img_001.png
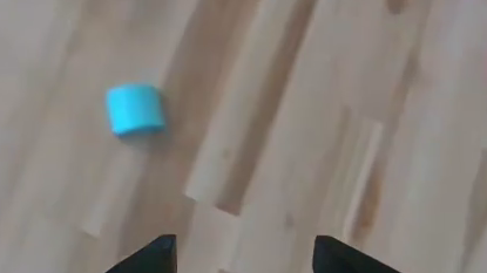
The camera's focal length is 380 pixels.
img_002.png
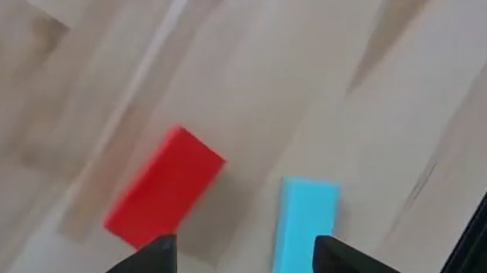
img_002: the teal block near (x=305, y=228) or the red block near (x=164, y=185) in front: the red block
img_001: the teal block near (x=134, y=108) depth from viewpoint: 10.1in
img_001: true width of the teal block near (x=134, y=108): 1.5in
